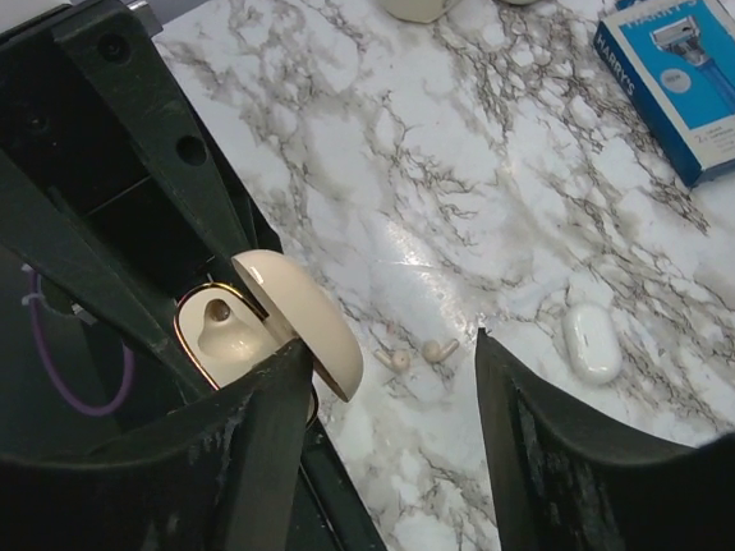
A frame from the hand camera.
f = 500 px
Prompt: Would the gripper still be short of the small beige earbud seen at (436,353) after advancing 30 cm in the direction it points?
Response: no

